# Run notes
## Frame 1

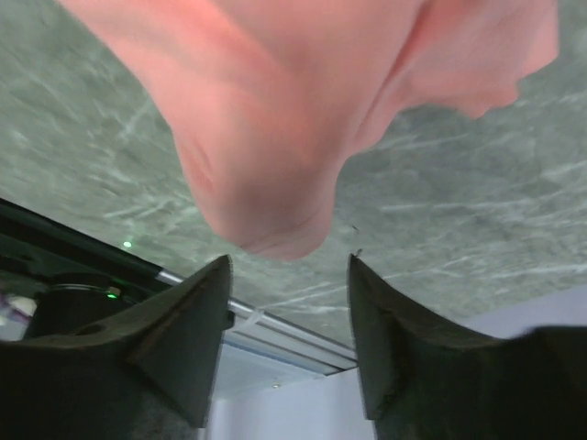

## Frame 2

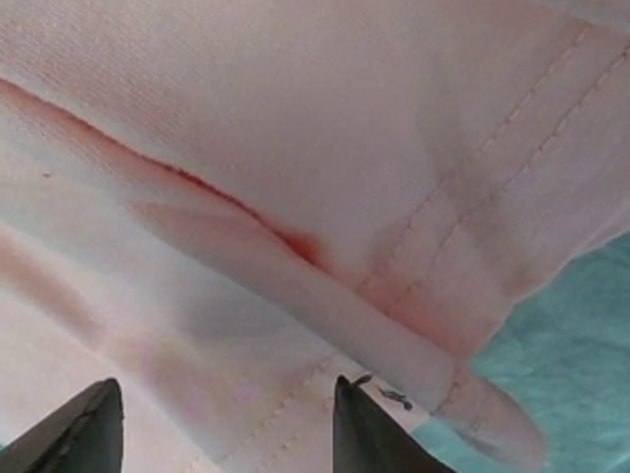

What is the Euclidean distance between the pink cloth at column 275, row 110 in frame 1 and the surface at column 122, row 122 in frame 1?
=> 0.077 m
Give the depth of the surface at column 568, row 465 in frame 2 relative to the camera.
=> 0.208 m
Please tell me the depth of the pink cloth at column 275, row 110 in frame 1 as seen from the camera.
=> 0.107 m
